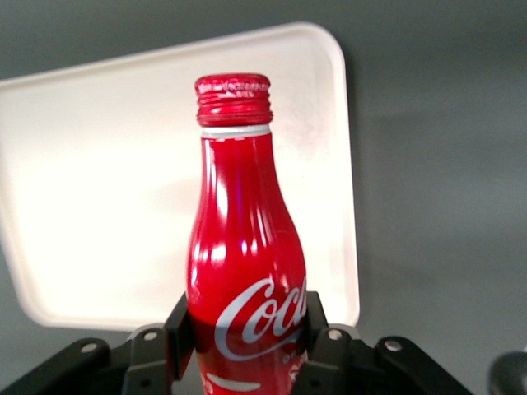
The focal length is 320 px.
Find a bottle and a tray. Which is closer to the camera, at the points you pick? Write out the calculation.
Bottle: at (245, 267), depth ≈ 10.8 cm
Tray: at (101, 164), depth ≈ 30.6 cm
Compare the depths: 10.8 < 30.6
Closer to the camera: bottle
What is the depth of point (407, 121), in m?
0.24
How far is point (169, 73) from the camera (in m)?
0.27
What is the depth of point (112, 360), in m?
0.10
